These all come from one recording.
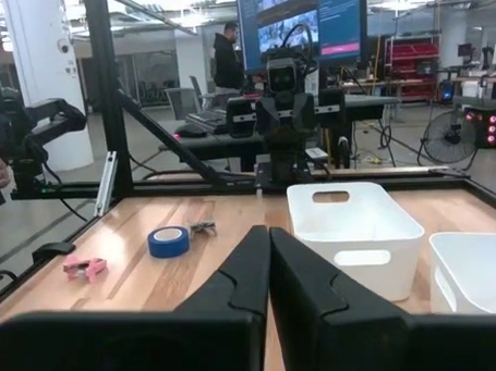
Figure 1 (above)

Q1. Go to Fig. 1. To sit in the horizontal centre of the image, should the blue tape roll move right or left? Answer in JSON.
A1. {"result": "right"}

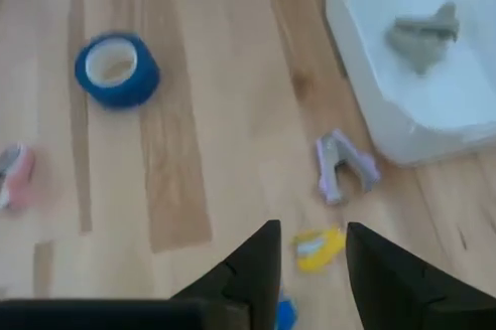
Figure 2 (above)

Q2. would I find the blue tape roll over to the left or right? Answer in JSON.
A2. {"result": "left"}

